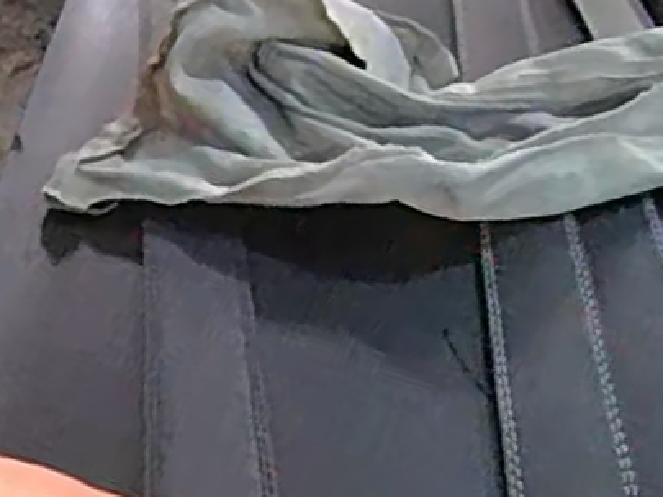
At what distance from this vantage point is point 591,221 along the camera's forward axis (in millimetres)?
337

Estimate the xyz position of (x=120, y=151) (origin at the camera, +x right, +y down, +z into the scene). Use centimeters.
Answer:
(-7.7, -3.6, 37.1)

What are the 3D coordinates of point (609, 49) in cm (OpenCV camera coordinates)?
(10.7, -7.6, 38.5)

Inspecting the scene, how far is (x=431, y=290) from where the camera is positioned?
31.5cm

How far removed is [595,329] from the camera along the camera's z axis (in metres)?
0.295

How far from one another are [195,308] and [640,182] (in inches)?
6.04

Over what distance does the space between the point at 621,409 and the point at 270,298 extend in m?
0.111

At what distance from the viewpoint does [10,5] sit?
2160 millimetres

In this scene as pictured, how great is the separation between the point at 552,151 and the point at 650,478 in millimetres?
115

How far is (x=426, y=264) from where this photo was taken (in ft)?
1.054

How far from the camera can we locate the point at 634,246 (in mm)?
322

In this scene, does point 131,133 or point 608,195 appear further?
point 131,133

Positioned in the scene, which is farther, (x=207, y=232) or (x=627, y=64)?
(x=627, y=64)

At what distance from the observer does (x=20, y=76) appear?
1.948 m

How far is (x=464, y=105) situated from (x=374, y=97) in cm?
3.3

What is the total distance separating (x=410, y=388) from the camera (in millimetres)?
297

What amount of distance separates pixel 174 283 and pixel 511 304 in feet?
0.351

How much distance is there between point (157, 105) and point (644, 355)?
201 mm

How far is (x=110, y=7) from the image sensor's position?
477 millimetres

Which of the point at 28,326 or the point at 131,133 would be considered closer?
the point at 28,326

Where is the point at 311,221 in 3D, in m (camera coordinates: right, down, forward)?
(-0.006, -0.009, 0.335)
